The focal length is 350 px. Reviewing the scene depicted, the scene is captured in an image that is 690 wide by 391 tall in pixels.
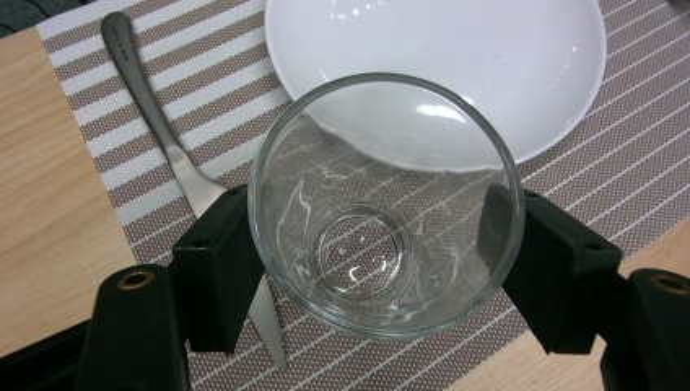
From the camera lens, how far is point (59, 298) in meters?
0.177

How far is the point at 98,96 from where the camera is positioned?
20.9 centimetres

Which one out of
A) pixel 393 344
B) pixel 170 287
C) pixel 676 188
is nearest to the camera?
pixel 170 287

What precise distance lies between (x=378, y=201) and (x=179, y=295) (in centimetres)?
11.1

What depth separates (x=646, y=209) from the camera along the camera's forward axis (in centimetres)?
19.5

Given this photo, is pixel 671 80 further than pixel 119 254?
Yes

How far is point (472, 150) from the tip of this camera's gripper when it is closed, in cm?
3.8

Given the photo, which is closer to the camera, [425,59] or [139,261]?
[139,261]

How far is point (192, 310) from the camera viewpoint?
0.245ft

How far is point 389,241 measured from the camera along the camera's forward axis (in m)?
0.178

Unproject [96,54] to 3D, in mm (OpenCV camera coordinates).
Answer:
(-154, -87, 217)

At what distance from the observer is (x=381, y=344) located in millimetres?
173

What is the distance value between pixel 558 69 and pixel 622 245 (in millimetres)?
106

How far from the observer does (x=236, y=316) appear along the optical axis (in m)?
0.082

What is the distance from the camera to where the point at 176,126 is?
204mm

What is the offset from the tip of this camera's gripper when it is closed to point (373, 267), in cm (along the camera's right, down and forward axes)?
(0.5, 2.9, 6.4)

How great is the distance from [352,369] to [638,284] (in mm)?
135

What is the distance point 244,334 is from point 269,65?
15.4 cm

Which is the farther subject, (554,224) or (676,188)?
(676,188)

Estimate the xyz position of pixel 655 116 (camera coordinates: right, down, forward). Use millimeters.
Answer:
(187, -48, 211)

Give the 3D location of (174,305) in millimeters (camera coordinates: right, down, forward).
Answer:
(-31, 20, 63)

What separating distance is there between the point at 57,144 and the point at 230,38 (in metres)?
0.117

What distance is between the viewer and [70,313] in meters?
0.175

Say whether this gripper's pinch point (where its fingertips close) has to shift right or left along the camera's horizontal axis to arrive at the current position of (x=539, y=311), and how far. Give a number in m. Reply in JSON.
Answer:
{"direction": "right", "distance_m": 0.035}

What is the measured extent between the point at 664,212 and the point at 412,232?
14.9cm

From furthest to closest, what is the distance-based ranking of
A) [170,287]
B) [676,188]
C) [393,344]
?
[676,188] → [393,344] → [170,287]

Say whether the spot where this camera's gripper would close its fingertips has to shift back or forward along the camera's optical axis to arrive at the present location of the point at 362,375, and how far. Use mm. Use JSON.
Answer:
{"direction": "forward", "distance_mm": 56}
